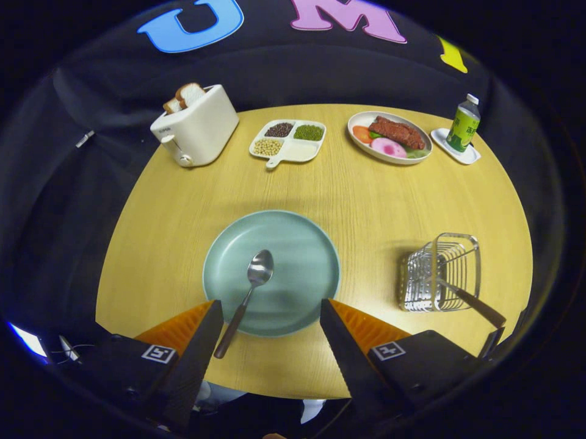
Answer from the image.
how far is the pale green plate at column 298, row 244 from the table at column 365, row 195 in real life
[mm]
Best guess: 151 mm.
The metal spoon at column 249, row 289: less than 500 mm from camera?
Yes
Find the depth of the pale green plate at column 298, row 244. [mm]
289 mm from the camera.
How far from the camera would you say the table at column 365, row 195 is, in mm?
326 mm from the camera.
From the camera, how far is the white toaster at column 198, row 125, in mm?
Estimated at 334 mm.
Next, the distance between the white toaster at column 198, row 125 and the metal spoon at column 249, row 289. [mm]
About 371 mm apart.
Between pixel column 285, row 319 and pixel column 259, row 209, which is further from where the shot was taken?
That's pixel column 259, row 209.
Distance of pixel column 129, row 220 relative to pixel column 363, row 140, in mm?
They're about 600 mm apart.
